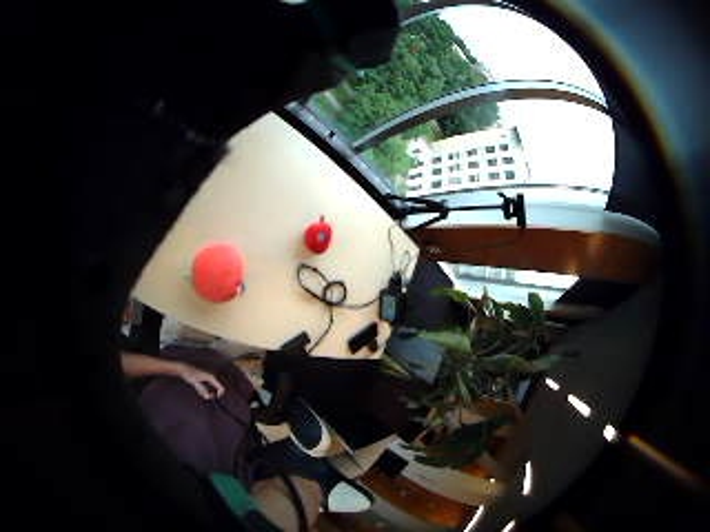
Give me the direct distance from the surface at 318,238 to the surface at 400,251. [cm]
43.1 cm
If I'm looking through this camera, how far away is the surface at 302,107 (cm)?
82.0 cm
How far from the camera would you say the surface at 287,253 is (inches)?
16.9 in
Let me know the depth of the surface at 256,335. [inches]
15.3 in
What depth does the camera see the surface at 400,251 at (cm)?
73.9 cm
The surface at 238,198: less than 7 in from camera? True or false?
false
